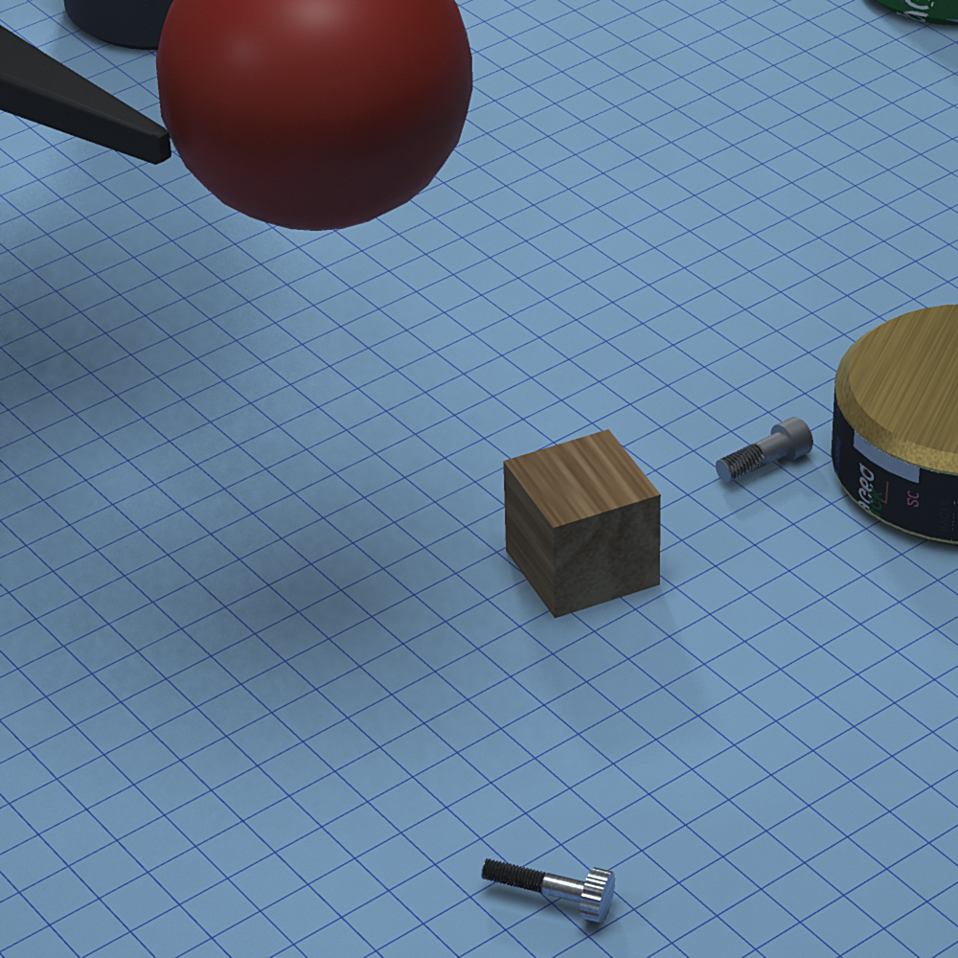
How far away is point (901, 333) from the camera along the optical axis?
1008mm

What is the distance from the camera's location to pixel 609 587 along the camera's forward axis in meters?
0.963

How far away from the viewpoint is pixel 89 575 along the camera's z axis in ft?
3.223

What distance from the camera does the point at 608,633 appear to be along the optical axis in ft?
3.133

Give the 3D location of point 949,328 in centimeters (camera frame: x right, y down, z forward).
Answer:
(14.6, -4.7, 101.0)

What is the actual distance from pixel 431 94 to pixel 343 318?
0.854 feet

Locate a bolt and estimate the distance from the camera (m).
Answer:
[767, 449], 1.006 m

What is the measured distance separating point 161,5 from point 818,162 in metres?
0.252

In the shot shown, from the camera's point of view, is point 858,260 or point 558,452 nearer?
point 558,452

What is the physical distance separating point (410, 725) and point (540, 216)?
260mm

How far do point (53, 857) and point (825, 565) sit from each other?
0.250 m

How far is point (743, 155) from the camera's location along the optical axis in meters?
1.153

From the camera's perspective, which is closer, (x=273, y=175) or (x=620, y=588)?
(x=273, y=175)

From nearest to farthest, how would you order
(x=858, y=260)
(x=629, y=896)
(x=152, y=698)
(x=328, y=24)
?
1. (x=328, y=24)
2. (x=629, y=896)
3. (x=152, y=698)
4. (x=858, y=260)

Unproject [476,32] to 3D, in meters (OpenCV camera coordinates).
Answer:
(-0.001, -0.168, 1.224)

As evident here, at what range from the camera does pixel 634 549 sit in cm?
95.8

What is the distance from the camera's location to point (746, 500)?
1002 mm

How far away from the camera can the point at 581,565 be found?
95.3 cm
